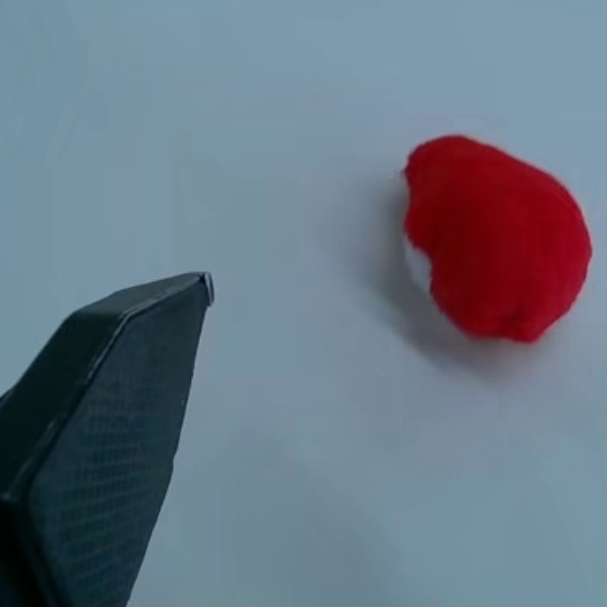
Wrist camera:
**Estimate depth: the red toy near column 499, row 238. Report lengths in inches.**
I'd say 6.7 in.

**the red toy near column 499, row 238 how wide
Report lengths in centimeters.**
My estimate is 5.1 cm.

